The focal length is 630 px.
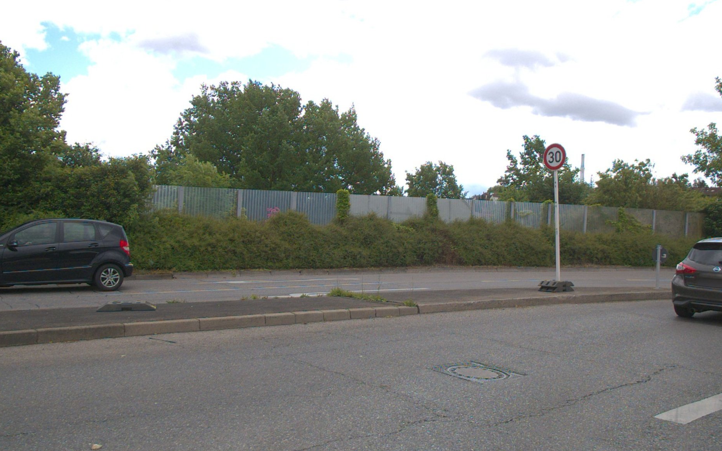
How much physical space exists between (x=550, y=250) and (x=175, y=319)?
1980cm

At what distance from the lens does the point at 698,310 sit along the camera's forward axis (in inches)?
438

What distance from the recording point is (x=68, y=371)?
250 inches

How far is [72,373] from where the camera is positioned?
6264 mm

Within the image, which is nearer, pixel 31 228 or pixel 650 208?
pixel 31 228

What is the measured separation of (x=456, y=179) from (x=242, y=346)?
65.2 metres

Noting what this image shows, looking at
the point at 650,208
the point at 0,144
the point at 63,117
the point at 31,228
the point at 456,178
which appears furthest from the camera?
the point at 456,178

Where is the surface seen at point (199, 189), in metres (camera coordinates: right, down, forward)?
(-5.68, -1.21, 22.01)

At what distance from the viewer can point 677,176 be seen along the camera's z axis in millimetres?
34377

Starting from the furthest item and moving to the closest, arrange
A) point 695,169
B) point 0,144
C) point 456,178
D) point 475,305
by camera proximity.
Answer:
point 456,178 → point 695,169 → point 0,144 → point 475,305

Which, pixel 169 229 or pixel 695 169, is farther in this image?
pixel 695 169

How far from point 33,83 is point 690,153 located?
3492 centimetres

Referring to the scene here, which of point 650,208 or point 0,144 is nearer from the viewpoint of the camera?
point 0,144

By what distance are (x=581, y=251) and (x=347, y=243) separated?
10822mm

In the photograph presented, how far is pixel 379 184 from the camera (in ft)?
148

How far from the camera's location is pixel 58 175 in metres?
18.1

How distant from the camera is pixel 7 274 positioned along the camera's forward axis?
1323cm

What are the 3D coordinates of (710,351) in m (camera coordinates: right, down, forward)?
(4.62, 1.59, 8.25)

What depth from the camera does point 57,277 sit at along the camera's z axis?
1372 centimetres

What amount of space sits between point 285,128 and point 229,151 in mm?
7213

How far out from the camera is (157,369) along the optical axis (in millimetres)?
6485

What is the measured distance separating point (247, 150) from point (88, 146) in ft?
70.4

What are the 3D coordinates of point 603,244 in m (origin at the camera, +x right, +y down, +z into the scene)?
(10.51, 0.80, 27.05)
